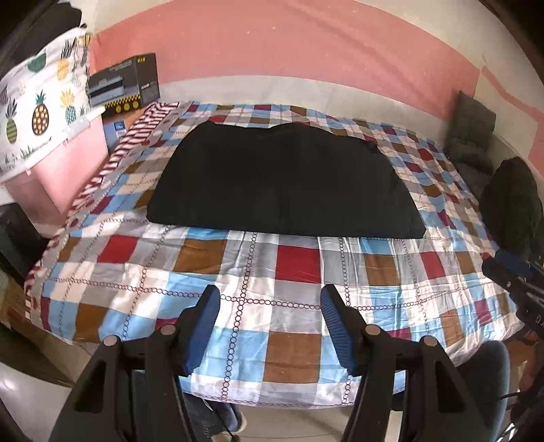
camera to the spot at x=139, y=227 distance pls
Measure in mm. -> 341
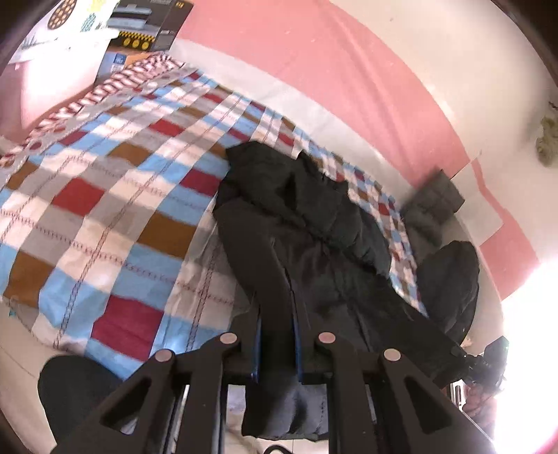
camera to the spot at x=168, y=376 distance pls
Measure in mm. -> 54
